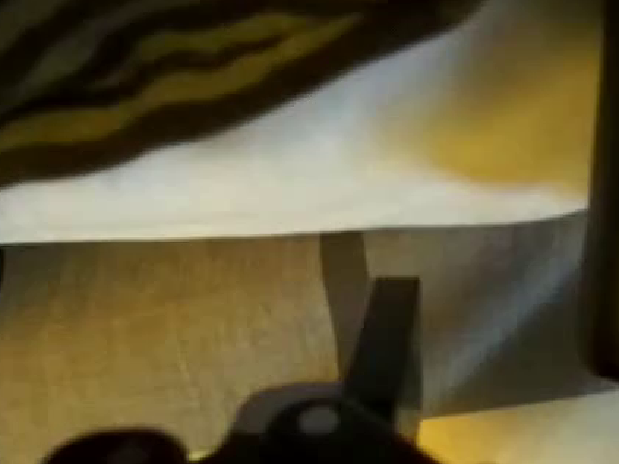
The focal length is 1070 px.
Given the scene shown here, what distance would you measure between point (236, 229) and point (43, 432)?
0.257 ft

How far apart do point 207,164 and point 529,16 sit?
0.201ft

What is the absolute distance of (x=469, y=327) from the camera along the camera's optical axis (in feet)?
0.761

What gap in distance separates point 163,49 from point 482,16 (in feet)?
0.167

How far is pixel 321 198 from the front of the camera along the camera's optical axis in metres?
0.189

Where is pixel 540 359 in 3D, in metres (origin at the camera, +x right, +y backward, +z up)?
(0.050, -0.230, -0.028)

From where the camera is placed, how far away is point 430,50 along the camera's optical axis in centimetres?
16.0

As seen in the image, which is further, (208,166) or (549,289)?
(549,289)

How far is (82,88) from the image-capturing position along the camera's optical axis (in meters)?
0.129

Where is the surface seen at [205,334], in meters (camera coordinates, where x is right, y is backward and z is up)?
(-0.022, -0.240, -0.022)

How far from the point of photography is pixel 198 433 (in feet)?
0.810

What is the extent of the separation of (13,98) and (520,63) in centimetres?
7.3

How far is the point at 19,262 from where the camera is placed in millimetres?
250

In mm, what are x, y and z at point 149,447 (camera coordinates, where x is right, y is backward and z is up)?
(-16, -115, -22)

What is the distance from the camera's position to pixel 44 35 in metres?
0.115

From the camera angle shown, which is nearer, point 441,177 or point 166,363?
point 441,177

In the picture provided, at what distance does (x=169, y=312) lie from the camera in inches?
9.48

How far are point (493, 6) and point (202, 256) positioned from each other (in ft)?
0.341

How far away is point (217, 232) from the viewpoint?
0.675ft

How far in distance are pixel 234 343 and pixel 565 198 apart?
9.0 cm

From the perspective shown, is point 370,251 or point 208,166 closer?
point 208,166
